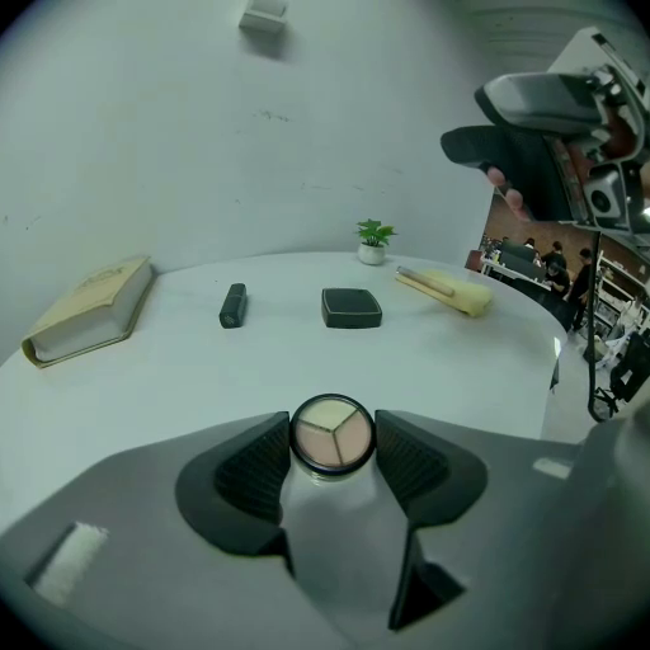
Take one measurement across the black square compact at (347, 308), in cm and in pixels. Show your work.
True size: about 6.7 cm
Edge pixels: (321, 308), (380, 308)
Apparent size = 380 - 321 = 59 px
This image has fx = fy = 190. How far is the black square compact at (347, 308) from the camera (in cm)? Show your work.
Depth = focal length * true size / apparent size = 190 * 6.7 / 59 = 21.6 cm
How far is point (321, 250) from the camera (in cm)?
52.8
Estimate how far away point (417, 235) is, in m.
0.782
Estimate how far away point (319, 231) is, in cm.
49.3
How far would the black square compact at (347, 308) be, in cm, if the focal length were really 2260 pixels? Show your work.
Depth = focal length * true size / apparent size = 2260 * 6.7 / 59 = 256.6 cm
